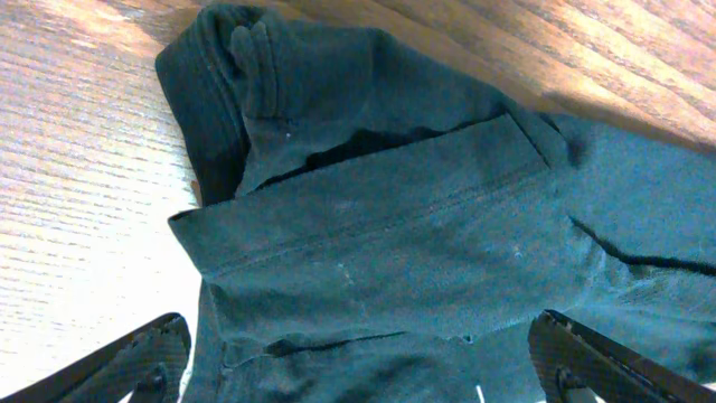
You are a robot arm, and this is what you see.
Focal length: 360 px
[request] Next target the dark garment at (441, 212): what gripper-frame move gets the fingertips there? Give it in cm. No need to be exact. Positive means right and down and forward.
[reply] (3, -1, 5)
